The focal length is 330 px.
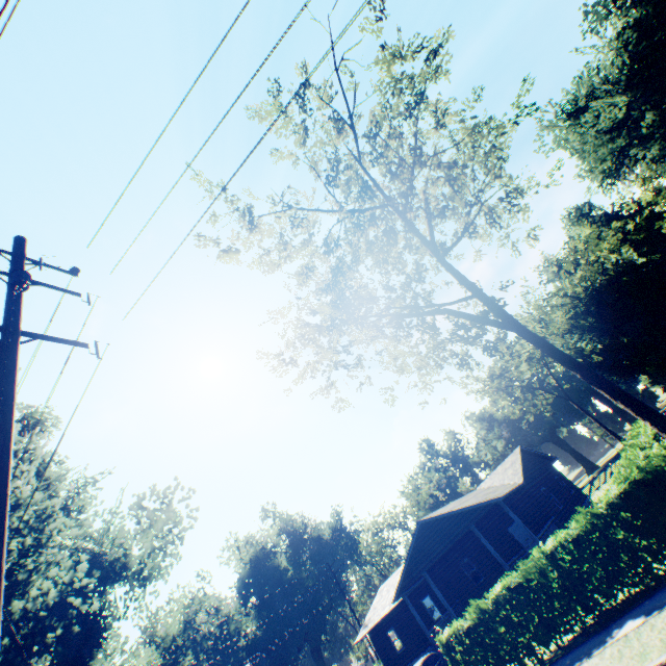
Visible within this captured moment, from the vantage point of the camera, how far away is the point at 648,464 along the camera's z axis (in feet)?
32.2

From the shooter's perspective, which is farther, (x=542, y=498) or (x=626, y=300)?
(x=626, y=300)

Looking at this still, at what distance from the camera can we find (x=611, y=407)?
75.6 metres

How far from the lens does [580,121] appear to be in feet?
140

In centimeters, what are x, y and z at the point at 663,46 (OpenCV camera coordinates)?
(3705, -3215, 3734)

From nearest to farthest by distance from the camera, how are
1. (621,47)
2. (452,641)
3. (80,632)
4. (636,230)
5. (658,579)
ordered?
(658,579) < (452,641) < (80,632) < (621,47) < (636,230)

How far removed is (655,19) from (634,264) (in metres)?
26.0

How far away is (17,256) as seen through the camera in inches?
243

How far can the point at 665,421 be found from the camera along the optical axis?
39.1 feet

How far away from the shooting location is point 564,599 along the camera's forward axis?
38.2ft

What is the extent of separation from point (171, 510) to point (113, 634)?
6.93 m

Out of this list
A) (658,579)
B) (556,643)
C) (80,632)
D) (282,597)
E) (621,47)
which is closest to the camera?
(658,579)

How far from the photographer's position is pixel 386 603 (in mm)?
29172

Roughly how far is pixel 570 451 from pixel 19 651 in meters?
92.9

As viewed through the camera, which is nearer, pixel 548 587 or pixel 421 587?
pixel 548 587

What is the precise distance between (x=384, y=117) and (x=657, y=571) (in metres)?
19.3

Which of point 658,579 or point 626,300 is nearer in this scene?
point 658,579

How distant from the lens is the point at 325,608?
253ft

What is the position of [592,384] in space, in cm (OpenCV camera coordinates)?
(1045, 207, 1340)

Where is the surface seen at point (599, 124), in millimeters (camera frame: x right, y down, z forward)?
(33265, -26002, 41500)

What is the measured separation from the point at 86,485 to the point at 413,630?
28643 millimetres

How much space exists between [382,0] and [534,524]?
100 ft

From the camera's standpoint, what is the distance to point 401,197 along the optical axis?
15.3 meters
